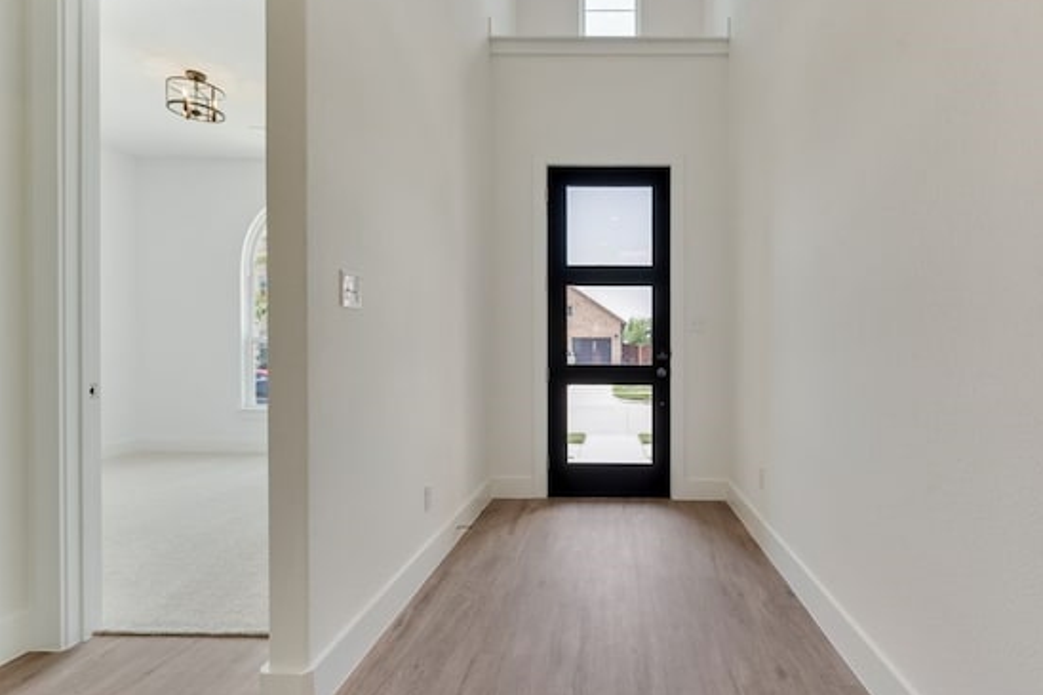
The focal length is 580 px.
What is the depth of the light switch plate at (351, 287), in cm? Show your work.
Endpoints: (350, 272), (350, 308)
Real size ≈ 12.3 cm
Size in the image = 308 - 272 = 36 px
Distance = focal length × real size / size in the image = 580 × 12.3 / 36 = 198.2 cm
